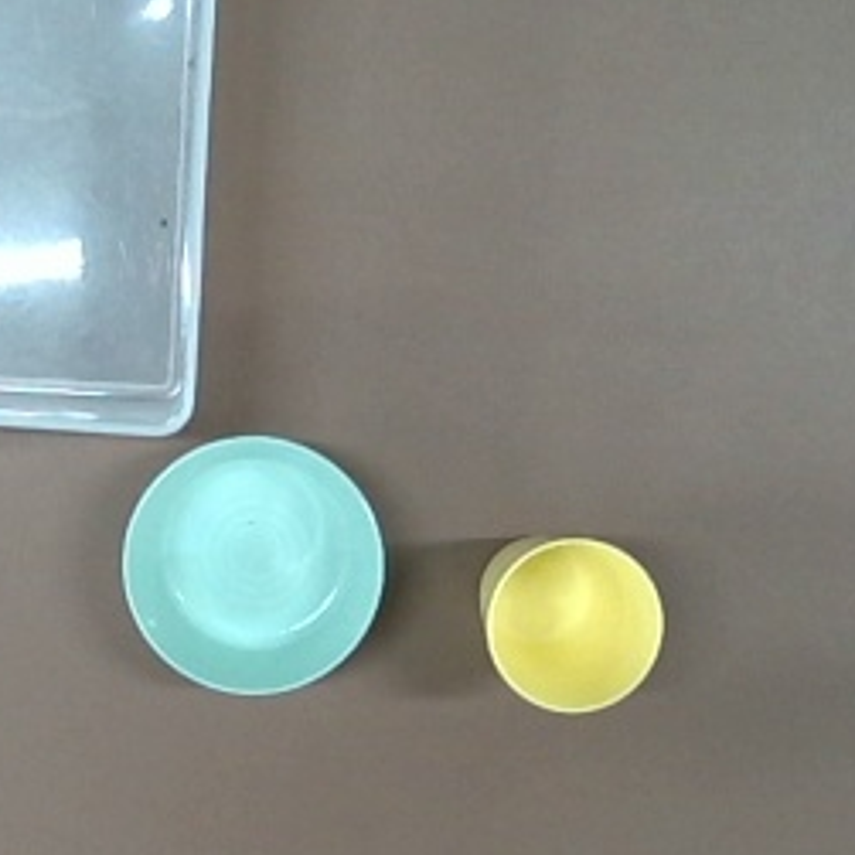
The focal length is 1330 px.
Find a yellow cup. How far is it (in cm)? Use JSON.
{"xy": [567, 601], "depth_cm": 64.4}
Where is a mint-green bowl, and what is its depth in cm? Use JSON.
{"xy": [250, 539], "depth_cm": 64.5}
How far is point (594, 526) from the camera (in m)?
0.648
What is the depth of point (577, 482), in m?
0.645
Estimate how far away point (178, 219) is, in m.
0.622
